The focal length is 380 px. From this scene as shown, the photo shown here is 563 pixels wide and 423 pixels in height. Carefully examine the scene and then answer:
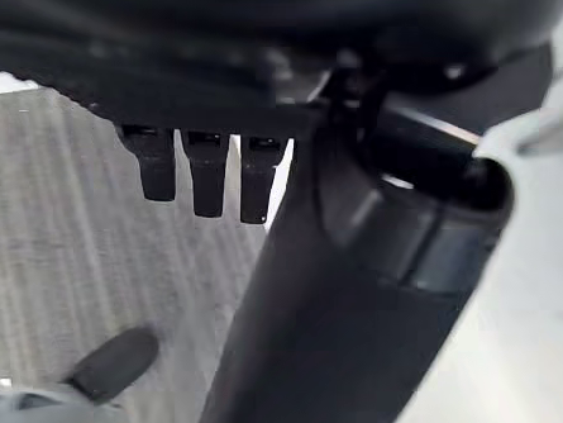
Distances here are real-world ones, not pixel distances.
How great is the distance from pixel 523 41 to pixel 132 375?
0.621 m

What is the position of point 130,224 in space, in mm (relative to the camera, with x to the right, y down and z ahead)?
(-251, 22, 633)

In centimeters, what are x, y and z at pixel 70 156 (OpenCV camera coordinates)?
(-35.4, -9.2, 63.7)

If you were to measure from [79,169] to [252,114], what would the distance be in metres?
0.660

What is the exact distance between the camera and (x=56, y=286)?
22.27 inches

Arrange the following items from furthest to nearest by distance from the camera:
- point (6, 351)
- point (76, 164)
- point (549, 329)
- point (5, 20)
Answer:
1. point (76, 164)
2. point (6, 351)
3. point (549, 329)
4. point (5, 20)

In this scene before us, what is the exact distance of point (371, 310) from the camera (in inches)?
2.20

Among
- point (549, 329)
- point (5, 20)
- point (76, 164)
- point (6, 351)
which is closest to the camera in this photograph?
point (5, 20)

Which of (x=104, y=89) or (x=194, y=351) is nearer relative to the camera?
(x=104, y=89)

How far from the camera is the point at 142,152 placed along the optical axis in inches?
4.67

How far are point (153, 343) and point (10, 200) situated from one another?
313mm

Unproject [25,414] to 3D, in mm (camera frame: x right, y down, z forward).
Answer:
(-90, 71, 130)

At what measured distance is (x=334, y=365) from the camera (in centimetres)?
6.0

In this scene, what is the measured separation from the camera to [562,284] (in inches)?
8.30

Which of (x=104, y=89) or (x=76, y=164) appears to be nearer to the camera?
(x=104, y=89)

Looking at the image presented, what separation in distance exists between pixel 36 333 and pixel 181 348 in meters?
0.209

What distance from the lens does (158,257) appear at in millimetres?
629

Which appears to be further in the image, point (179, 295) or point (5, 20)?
point (179, 295)

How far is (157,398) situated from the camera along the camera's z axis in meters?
0.564

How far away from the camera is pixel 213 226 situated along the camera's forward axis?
2.219 feet

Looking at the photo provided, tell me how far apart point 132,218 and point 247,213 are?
0.534 meters

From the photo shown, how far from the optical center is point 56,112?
658mm
